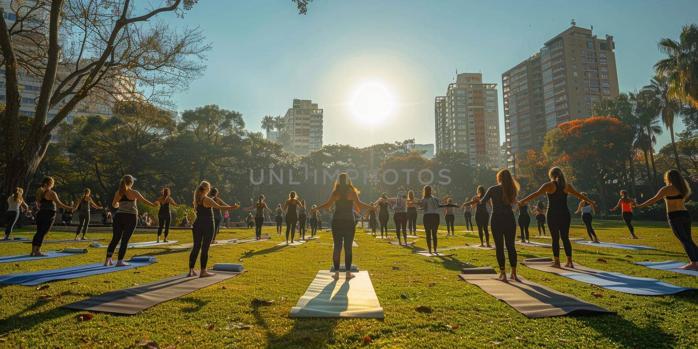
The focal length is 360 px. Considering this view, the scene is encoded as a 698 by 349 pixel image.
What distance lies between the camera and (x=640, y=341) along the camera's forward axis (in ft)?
11.7

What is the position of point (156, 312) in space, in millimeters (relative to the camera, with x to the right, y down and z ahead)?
(-2394, 1714, 4543)

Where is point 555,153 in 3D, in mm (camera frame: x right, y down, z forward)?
(29917, -3008, 52938)

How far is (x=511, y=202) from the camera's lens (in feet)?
23.4

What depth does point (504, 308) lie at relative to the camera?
15.9 ft

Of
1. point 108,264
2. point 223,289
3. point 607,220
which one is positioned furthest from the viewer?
point 607,220

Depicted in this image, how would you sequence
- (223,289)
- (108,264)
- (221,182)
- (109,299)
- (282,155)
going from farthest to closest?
(282,155)
(221,182)
(108,264)
(223,289)
(109,299)

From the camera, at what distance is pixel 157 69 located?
17.7m

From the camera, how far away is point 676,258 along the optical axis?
31.9 ft

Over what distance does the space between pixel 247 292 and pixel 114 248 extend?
4.51m

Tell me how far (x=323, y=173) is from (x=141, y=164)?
1351 inches

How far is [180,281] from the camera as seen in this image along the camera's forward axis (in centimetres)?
670

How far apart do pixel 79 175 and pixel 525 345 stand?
5063 centimetres

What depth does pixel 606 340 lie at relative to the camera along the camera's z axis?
3.59m

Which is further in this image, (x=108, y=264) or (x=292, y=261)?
(x=292, y=261)

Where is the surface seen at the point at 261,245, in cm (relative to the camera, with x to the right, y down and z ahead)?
(-367, 297, 1530)

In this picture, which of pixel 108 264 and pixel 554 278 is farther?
pixel 108 264

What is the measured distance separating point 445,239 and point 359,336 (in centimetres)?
1521

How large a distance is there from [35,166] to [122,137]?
2744 centimetres

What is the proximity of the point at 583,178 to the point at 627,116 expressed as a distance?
9.97 metres

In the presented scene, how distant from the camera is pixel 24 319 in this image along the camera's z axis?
4152 mm

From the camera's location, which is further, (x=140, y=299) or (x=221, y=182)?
(x=221, y=182)

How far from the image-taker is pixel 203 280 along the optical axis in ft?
22.5
